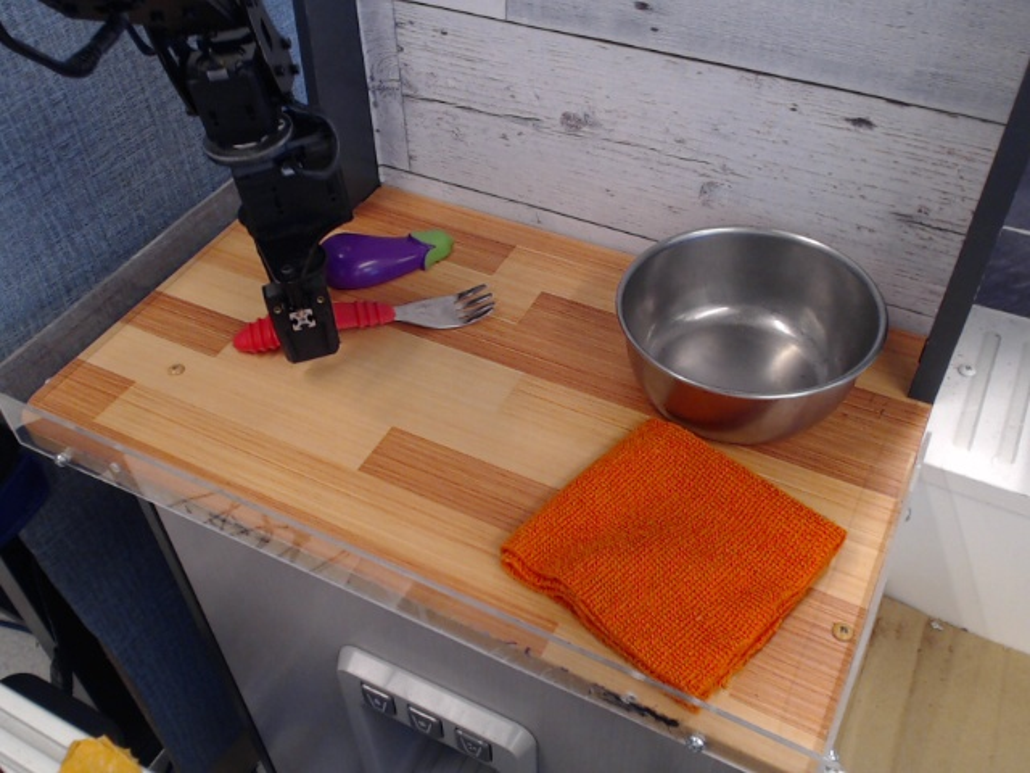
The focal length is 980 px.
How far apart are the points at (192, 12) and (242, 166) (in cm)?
8.1
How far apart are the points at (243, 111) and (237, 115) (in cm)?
0.3
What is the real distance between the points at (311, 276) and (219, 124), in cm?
7.7
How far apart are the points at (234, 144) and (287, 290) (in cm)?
6.6
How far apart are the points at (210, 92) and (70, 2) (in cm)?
7.9
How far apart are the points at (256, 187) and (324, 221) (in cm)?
3.6
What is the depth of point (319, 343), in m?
0.482
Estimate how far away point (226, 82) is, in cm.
39.8
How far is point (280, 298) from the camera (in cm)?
44.5
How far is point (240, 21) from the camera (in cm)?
37.5
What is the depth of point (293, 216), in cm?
44.8
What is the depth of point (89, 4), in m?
0.329
